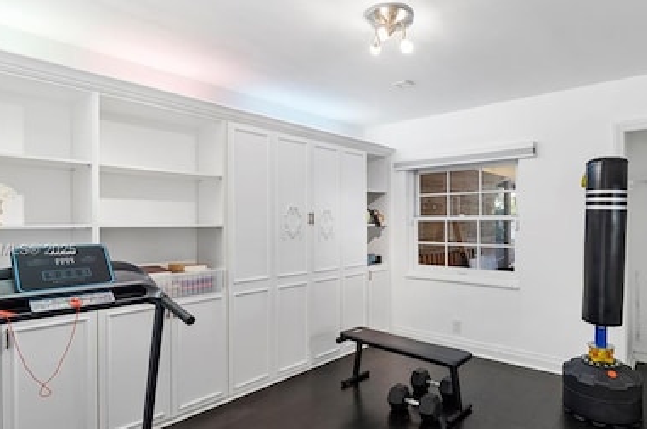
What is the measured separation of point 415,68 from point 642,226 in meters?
2.66

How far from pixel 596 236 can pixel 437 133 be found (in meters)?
2.25

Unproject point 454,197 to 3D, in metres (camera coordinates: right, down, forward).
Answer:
(1.52, -0.19, 4.56)

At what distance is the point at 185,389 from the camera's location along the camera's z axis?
3176 mm

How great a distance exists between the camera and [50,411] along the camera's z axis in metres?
2.65

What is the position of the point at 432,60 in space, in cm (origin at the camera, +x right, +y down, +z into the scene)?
(85, -116, 315)

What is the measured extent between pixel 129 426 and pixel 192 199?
1807mm

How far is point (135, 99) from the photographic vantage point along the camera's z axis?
3161mm

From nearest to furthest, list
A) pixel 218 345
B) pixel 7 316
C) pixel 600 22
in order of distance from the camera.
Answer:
pixel 7 316, pixel 600 22, pixel 218 345

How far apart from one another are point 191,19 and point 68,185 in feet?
4.70

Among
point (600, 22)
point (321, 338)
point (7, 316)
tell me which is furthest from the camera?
point (321, 338)

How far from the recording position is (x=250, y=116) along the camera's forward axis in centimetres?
362

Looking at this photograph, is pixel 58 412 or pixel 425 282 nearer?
pixel 58 412

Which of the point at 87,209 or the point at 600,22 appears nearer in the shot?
the point at 600,22

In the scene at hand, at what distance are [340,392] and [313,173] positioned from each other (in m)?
2.01

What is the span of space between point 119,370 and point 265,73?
7.98 feet

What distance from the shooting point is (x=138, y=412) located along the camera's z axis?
2968 millimetres

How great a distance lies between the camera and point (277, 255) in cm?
380

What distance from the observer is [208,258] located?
3723 mm

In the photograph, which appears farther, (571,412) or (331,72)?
(331,72)

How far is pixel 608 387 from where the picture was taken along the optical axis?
242 cm

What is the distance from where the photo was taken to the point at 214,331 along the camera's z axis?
337 centimetres

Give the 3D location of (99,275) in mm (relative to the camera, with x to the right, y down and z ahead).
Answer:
(-912, 273, 1963)
